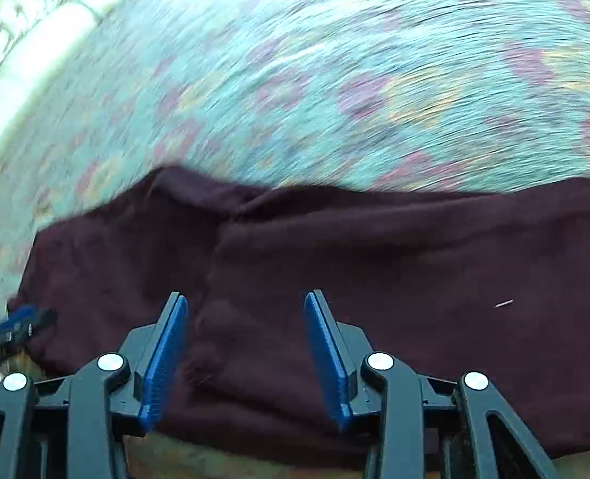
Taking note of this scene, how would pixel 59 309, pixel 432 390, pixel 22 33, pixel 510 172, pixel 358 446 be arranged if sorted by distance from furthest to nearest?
pixel 22 33, pixel 59 309, pixel 510 172, pixel 358 446, pixel 432 390

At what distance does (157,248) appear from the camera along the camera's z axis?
0.265 m

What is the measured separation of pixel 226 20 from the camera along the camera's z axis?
1.628ft

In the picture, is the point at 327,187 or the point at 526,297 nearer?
the point at 526,297

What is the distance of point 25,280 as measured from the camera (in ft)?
1.059

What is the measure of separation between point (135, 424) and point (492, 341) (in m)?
0.176

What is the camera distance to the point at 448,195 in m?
0.206

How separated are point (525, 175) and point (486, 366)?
13.0 centimetres

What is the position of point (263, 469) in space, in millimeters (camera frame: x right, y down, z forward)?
(-14, 147, 173)

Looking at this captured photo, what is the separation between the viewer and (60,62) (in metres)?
1.015

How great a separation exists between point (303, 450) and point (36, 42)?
1.666 m

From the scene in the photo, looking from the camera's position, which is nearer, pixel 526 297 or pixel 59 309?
pixel 526 297

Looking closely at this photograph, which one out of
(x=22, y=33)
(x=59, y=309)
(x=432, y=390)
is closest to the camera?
(x=432, y=390)

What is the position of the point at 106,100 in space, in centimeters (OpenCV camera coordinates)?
(-37.5, -28.3, 54.7)

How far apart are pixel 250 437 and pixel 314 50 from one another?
38.2 cm

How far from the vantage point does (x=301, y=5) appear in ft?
1.369

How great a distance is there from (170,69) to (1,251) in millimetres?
488

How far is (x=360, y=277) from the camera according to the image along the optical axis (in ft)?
0.647

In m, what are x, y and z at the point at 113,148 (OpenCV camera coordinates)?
(-0.267, -0.135, 0.423)

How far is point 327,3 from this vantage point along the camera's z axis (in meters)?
0.390

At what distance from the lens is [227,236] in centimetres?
23.7
